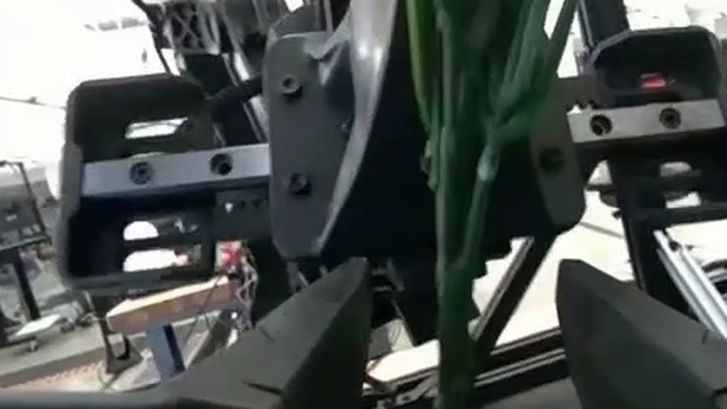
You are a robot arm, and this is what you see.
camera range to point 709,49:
14.4cm
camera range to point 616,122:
13.8cm
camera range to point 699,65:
14.6cm
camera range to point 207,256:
14.3cm
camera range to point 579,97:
15.3cm
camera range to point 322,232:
11.5cm
